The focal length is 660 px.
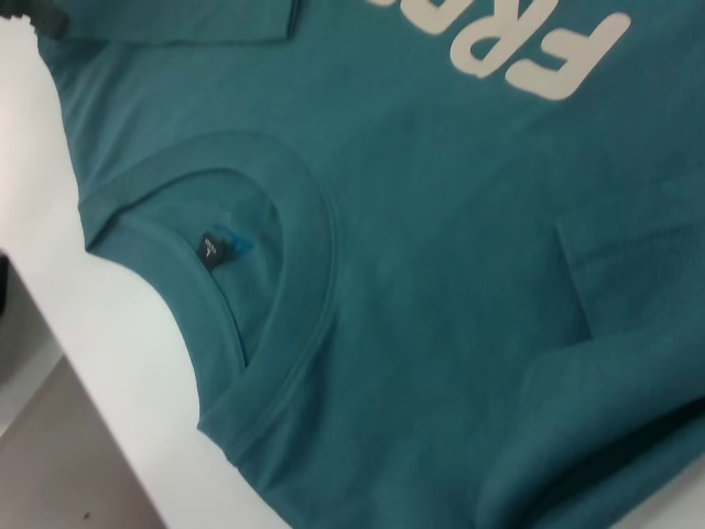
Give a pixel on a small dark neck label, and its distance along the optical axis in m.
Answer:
[212,251], 0.347 m

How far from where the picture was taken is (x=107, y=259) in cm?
39.3

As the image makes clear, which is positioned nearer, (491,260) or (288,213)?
(491,260)

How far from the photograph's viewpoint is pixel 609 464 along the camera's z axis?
0.229m

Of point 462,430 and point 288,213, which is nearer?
point 462,430

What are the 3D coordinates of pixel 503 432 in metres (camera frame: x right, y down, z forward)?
(0.054, 0.062, 0.250)

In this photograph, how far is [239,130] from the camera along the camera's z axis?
37.8 cm

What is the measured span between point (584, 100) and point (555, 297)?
0.088 m

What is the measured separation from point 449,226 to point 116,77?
27.7cm

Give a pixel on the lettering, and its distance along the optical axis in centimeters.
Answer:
[544, 82], 29.7 centimeters

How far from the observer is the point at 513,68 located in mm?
308

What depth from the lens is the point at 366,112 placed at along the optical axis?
0.341 metres

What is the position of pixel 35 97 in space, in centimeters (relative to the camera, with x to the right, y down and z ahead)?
(-23.3, -12.3, 48.7)

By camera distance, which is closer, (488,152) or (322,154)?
(488,152)

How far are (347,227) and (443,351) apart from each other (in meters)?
0.079

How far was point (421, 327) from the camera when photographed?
0.926 feet

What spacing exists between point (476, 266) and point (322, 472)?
0.108 meters

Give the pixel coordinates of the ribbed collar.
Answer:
(281, 299)

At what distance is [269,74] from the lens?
0.390 metres

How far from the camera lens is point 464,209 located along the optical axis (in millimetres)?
293
